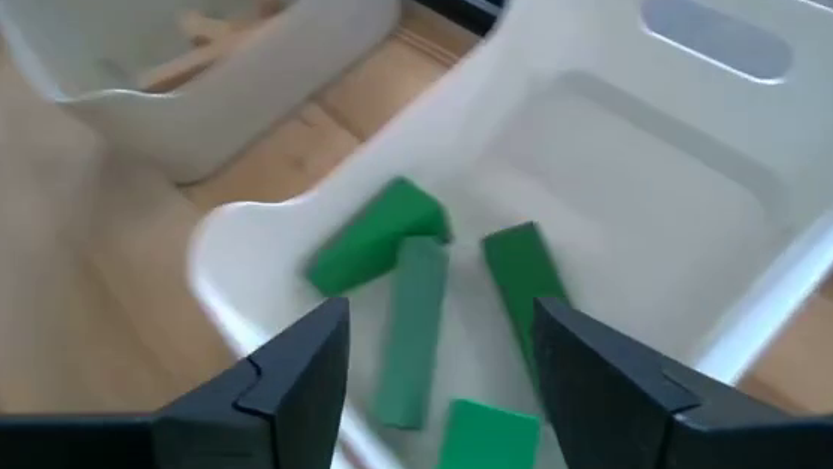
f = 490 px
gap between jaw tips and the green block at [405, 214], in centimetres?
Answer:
9.7 centimetres.
